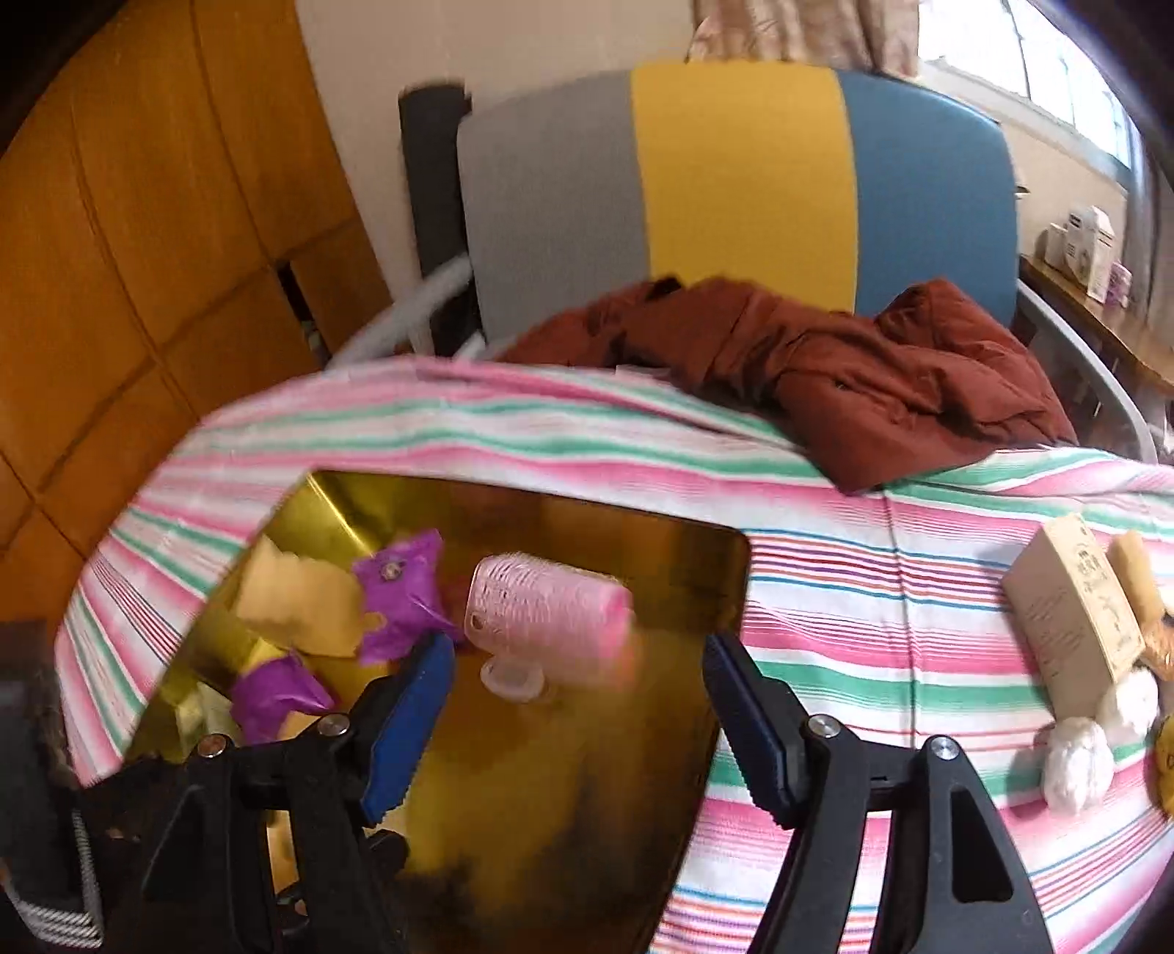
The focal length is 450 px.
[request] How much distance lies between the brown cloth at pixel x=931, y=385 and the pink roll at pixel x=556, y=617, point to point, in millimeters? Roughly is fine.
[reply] Between the brown cloth at pixel x=931, y=385 and the pink roll at pixel x=556, y=617, the distance is 309 mm.
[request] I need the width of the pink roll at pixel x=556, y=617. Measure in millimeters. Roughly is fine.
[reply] For the pink roll at pixel x=556, y=617, the width is 44 mm.
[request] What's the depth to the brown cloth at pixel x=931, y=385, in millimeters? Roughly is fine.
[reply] The estimated depth of the brown cloth at pixel x=931, y=385 from the camera is 246 mm.
